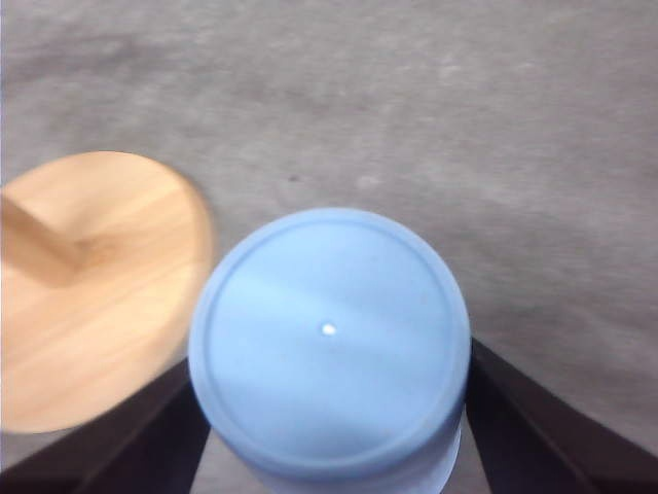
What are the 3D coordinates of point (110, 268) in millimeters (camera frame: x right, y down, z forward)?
(-111, 11, 228)

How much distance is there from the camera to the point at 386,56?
0.933 ft

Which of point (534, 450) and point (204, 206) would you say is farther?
point (204, 206)

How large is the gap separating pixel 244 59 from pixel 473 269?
0.202 meters

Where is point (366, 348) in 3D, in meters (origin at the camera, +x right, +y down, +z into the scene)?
(0.006, 0.020, 0.092)

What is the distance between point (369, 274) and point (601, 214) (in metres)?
0.164

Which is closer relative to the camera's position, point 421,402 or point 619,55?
point 421,402

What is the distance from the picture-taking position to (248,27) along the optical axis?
0.318 meters

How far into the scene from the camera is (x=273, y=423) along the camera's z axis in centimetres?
8.8

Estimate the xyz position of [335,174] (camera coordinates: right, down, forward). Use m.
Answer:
(-0.001, -0.038, 0.249)

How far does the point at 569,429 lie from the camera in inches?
3.17

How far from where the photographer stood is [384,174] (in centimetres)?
24.4

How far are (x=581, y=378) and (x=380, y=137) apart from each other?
0.151m

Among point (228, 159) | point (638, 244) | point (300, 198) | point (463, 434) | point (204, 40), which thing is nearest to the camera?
point (463, 434)

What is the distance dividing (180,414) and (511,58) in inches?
10.18

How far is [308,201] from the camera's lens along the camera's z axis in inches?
9.57

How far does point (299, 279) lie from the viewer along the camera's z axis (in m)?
0.099

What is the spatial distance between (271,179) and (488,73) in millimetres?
137

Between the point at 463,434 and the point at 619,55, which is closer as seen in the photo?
the point at 463,434

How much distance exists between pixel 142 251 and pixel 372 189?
0.119 meters

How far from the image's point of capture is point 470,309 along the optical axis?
0.203 m

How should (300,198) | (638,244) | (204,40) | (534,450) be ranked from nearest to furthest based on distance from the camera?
(534,450)
(638,244)
(300,198)
(204,40)

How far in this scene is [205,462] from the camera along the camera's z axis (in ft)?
0.625
